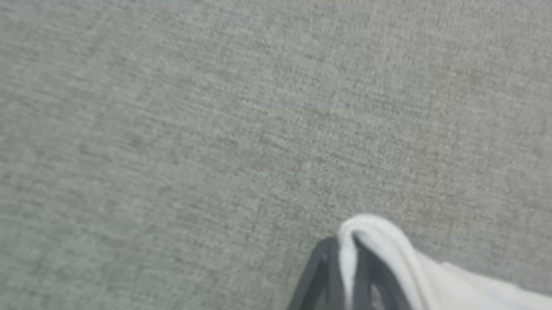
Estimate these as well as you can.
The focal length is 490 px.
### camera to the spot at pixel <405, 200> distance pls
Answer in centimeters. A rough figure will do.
10 cm

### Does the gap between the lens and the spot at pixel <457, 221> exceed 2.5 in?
Yes

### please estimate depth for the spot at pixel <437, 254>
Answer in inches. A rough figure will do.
4 in

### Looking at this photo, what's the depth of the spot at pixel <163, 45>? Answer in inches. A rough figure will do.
5 in

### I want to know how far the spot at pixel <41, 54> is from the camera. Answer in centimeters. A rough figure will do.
12 cm

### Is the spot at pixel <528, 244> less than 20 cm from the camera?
Yes

